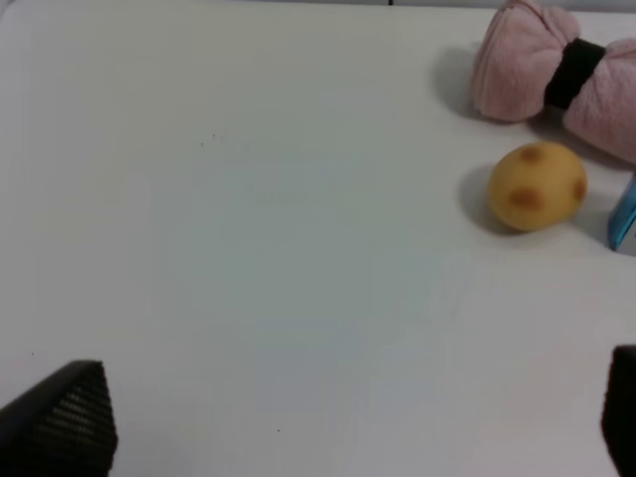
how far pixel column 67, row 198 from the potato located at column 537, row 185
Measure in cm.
35.1 centimetres
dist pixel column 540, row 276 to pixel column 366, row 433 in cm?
17.0 centimetres
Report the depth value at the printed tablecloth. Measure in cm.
not in frame
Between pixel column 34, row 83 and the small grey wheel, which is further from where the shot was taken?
no small grey wheel visible
